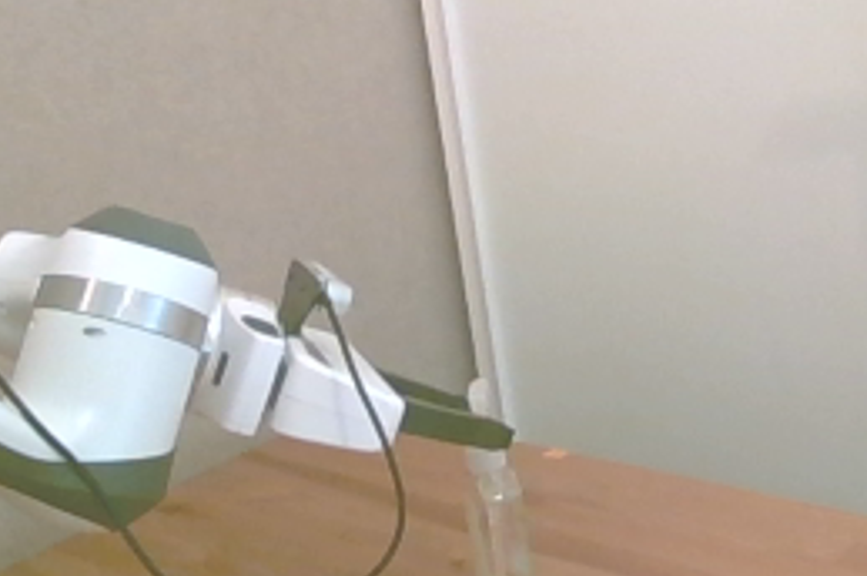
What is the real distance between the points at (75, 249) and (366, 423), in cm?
19.9
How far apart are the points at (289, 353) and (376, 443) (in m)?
0.077
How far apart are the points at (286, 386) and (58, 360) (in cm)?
14.0
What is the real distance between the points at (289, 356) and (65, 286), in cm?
14.2
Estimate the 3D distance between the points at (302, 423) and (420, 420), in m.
0.102
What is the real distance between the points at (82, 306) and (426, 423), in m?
0.252
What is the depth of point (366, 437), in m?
0.810
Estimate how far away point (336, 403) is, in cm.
80.3
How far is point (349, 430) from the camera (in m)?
0.807
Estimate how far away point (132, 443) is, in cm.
71.8
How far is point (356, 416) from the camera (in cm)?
80.7
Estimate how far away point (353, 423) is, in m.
0.807
